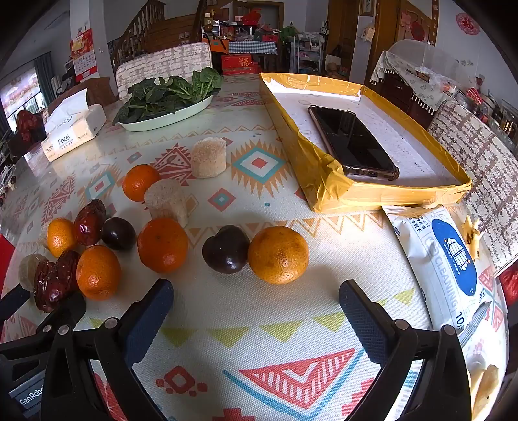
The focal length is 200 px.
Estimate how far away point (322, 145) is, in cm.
20.1
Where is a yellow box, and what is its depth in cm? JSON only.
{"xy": [330, 192], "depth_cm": 12.2}
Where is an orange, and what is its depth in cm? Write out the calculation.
Location: (277, 252)
Edges: (247, 255), (308, 255)
Span in the image = 308 - 247 = 61 px
Physical span ~ 3.2 cm
Distance from the camera = focal length * physical span / span in the image = 200 * 3.2 / 61 = 10.5 cm
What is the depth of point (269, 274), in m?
0.098
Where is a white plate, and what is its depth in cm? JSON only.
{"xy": [189, 111], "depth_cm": 24.6}
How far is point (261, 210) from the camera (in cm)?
15.1
